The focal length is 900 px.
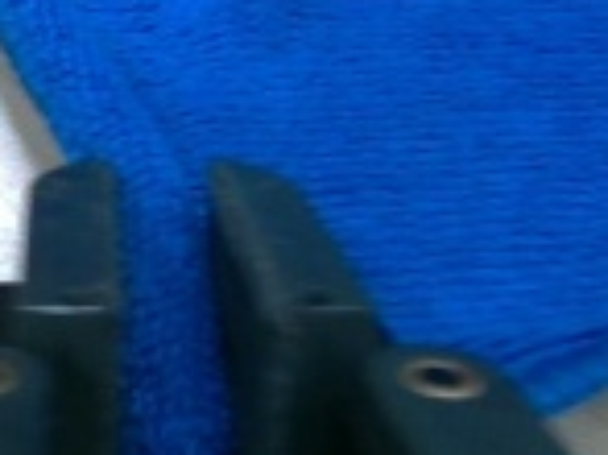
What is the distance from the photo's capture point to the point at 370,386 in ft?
0.230

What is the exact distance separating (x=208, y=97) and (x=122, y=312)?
46mm

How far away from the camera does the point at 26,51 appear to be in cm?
10.9

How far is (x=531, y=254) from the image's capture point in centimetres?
10.7

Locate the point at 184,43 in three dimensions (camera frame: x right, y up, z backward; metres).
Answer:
(-0.016, 0.024, -0.116)

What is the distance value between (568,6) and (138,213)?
74 millimetres

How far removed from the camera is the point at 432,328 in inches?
3.94

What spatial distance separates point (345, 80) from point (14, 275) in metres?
0.049

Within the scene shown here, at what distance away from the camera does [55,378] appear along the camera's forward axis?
70 mm

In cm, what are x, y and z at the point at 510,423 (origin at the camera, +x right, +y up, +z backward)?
(1.4, -1.3, -6.8)

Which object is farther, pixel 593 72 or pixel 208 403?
pixel 593 72

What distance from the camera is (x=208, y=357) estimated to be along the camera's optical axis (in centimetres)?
9.2

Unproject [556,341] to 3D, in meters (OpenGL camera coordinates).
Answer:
(0.025, -0.012, -0.103)

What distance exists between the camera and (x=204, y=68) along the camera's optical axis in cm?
11.4

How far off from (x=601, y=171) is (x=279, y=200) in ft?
0.144

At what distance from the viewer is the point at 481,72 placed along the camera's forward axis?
4.89 inches

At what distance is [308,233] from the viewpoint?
86 mm

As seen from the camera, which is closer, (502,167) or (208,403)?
(208,403)
